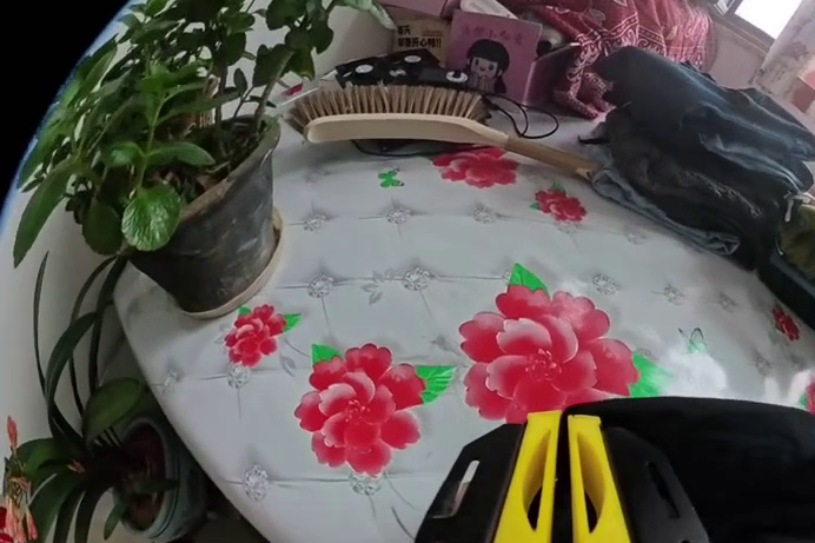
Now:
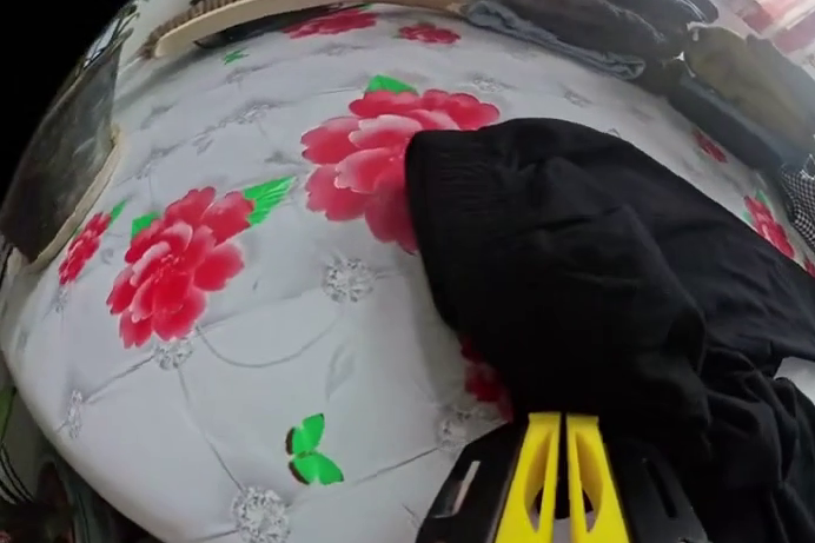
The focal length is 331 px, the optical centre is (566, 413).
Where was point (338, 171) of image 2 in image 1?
[489, 372]
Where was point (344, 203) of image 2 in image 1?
[492, 404]
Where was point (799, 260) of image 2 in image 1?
out of view
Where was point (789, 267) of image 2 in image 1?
out of view
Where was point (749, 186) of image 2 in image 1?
out of view
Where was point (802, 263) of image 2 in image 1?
out of view
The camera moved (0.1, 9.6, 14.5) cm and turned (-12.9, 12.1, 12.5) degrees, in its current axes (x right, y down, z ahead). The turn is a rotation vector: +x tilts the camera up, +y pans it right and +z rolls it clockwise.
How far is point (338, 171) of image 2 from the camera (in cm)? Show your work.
Match in image 1: (489, 372)
Lens distortion: too large to triangulate
Depth ≈ 18.4 cm
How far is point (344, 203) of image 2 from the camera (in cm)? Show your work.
Match in image 1: (492, 404)
Lens distortion: too large to triangulate
Depth ≈ 18.5 cm
